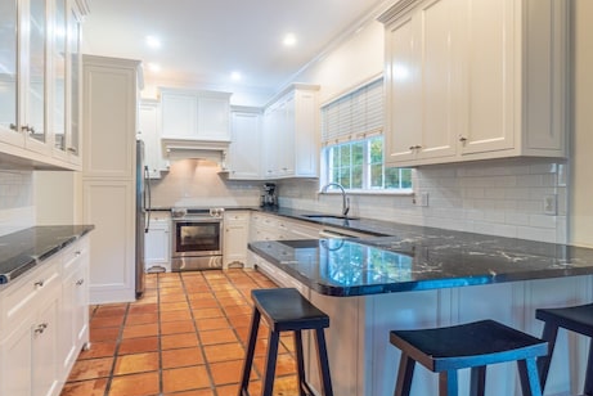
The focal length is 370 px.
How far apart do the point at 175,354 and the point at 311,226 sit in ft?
5.22

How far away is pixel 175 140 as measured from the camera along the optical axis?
519cm

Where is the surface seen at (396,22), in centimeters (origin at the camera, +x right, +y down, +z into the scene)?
(70, -125, 263)

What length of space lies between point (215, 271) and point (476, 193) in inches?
145

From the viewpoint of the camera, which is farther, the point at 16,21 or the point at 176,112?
the point at 176,112

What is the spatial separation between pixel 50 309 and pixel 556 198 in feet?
8.54

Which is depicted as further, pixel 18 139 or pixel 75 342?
pixel 75 342

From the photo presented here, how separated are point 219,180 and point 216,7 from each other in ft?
9.90

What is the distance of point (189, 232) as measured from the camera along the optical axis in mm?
5038

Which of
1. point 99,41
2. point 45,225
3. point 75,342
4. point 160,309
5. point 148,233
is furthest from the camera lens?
point 148,233

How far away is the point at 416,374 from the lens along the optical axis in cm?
145

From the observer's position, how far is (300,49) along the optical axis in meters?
4.48

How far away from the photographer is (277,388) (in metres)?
2.17

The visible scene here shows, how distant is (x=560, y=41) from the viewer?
1896 mm

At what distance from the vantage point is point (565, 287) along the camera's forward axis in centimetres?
181

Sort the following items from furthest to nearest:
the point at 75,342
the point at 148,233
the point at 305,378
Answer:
the point at 148,233, the point at 75,342, the point at 305,378

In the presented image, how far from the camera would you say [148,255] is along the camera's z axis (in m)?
4.90

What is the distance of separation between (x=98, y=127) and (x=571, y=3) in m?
3.78

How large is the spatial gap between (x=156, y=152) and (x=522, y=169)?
15.1 ft

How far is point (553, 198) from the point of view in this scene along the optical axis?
6.52 ft

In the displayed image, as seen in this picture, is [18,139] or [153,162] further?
[153,162]

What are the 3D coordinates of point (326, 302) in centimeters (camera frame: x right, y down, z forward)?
(12, 46, 163)

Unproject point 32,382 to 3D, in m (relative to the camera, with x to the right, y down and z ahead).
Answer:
(-1.12, 0.78, 1.51)
